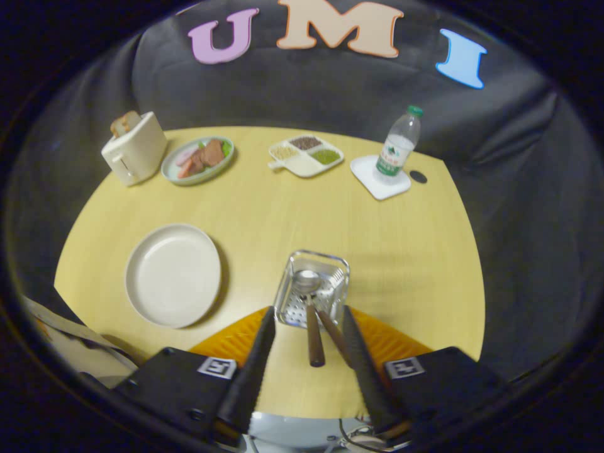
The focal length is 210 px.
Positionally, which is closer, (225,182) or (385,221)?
(385,221)

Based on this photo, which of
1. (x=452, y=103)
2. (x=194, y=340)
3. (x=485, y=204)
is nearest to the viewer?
(x=194, y=340)

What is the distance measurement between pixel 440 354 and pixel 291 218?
365 millimetres

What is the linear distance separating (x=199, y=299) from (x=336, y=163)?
1.495ft

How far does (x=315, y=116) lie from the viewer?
59.3cm

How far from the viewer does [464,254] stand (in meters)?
0.35

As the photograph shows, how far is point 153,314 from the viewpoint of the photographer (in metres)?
0.27

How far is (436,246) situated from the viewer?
0.37 metres

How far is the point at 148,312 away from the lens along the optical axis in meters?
0.27

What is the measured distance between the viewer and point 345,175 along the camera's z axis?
1.569 feet

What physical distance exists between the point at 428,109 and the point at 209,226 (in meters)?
0.70

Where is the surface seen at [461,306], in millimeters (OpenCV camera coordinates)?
(319, 182, 292)

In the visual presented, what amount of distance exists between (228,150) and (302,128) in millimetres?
283

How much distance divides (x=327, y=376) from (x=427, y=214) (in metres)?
0.43

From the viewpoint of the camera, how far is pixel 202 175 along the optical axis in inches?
17.18

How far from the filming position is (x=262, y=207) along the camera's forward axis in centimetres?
41.8

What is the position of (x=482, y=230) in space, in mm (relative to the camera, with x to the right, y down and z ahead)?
(581, 7, 476)

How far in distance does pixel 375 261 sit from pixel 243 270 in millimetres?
235

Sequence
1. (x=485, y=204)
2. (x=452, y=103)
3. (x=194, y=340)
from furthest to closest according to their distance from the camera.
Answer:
1. (x=485, y=204)
2. (x=452, y=103)
3. (x=194, y=340)

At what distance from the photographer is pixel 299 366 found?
9.76 inches

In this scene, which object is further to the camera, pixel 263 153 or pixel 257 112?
pixel 257 112

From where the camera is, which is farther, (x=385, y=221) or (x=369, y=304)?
(x=385, y=221)

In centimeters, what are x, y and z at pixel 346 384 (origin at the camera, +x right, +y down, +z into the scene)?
(6.6, 28.8, 22.7)
